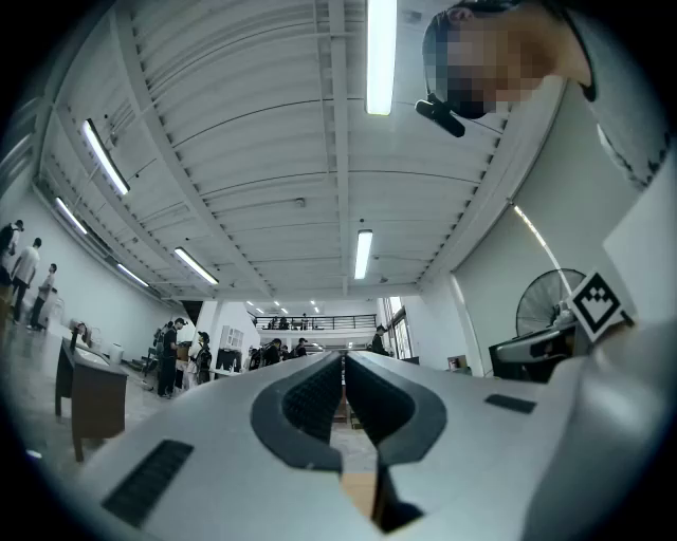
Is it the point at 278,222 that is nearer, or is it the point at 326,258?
the point at 278,222

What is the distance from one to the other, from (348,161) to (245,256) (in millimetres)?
2420

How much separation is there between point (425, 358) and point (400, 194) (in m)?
3.981

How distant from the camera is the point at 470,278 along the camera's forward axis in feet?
7.904

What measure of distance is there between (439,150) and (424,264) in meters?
2.359

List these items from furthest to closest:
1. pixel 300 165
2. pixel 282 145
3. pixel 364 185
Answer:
pixel 364 185 → pixel 300 165 → pixel 282 145

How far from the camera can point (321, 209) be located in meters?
2.007

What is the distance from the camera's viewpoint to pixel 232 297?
12.583 feet

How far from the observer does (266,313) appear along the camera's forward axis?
5.888m

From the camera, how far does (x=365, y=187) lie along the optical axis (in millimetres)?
1760

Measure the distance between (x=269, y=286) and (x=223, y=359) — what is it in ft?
7.318

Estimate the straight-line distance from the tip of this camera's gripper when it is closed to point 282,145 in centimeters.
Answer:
186.6

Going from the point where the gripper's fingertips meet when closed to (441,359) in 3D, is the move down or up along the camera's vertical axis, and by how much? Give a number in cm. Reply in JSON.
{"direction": "down", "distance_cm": 191.0}

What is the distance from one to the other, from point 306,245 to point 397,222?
1494 mm

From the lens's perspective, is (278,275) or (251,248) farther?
(278,275)

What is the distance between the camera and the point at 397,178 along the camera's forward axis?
164.7cm

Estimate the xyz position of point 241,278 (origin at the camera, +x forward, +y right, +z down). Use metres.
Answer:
(3.400, -2.330, 0.172)

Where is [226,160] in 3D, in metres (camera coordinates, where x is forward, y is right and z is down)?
(1.309, -1.246, -1.227)

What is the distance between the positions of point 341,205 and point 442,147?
134.8 centimetres

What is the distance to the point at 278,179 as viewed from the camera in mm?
1601

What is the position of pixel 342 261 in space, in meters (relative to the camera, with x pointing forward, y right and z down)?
(2.815, 0.036, -0.173)

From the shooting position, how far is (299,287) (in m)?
3.883

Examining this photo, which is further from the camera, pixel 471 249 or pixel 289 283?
pixel 289 283

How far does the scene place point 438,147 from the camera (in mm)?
1292

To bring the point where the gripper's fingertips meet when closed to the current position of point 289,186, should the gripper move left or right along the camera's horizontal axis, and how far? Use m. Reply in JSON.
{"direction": "left", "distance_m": 0.608}

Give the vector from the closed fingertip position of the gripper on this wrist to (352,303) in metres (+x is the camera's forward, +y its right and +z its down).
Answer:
(6.337, 0.511, 1.299)

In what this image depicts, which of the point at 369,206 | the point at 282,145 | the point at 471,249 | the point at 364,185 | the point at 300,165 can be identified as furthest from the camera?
the point at 471,249
